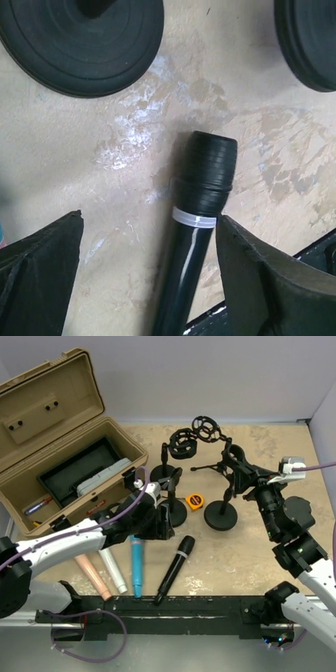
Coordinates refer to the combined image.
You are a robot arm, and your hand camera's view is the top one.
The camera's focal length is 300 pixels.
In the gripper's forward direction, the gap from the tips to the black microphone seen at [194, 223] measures 4cm.
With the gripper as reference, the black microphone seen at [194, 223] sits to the right.
